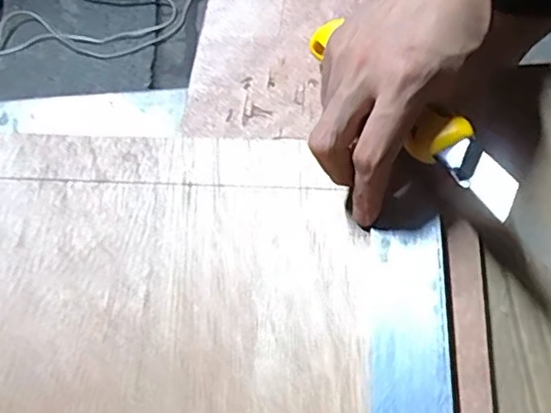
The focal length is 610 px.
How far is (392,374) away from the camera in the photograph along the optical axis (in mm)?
303

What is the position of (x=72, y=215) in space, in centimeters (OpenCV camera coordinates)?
(-11.5, 0.4, 35.6)

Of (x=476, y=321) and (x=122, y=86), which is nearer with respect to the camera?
(x=476, y=321)

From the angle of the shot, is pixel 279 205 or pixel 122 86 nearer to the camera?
pixel 279 205

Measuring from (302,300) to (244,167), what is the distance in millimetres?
87

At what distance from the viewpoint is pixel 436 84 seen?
29.6 centimetres

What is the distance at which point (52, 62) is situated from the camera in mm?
1406

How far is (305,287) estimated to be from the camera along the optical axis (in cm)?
32.7

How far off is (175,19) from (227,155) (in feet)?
3.885

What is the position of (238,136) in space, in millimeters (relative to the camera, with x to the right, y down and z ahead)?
(-22, -43, 375)

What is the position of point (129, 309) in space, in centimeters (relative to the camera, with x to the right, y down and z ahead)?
(-7.5, 5.2, 33.0)

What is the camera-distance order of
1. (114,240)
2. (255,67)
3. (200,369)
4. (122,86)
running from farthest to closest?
(122,86) → (255,67) → (114,240) → (200,369)

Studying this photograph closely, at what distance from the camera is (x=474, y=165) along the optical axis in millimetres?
298

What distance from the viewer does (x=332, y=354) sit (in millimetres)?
313

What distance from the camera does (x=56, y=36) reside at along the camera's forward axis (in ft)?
4.756

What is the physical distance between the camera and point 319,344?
315 mm

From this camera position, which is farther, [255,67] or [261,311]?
[255,67]

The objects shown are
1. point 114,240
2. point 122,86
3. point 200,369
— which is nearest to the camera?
point 200,369

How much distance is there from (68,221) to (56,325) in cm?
5.8

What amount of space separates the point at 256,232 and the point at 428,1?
154mm

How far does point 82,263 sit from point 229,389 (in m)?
0.106

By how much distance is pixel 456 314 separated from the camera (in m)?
0.320

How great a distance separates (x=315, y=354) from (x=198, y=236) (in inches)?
3.54
